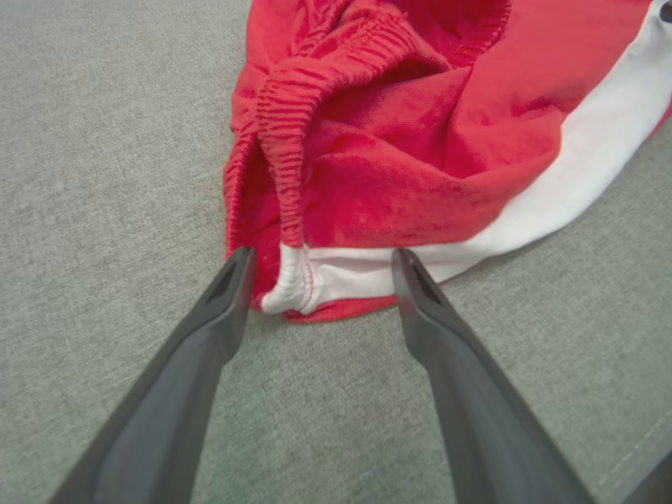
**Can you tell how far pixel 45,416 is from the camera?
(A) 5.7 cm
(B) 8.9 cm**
B

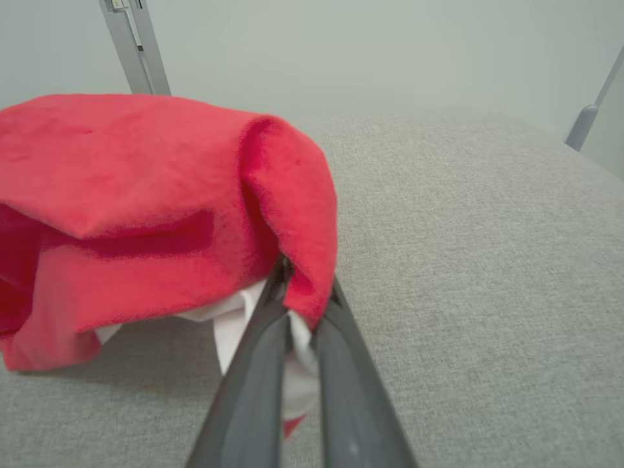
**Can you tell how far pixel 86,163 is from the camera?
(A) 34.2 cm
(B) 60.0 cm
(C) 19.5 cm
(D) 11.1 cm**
D

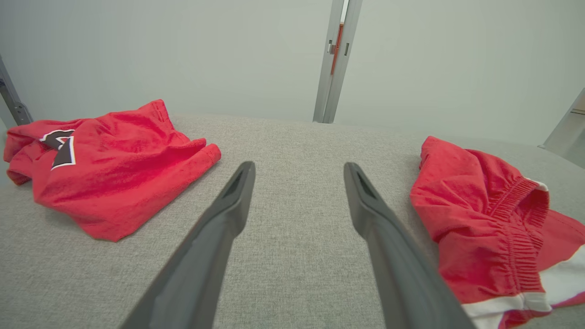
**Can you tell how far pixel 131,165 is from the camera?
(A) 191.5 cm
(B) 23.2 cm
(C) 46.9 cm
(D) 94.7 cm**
B

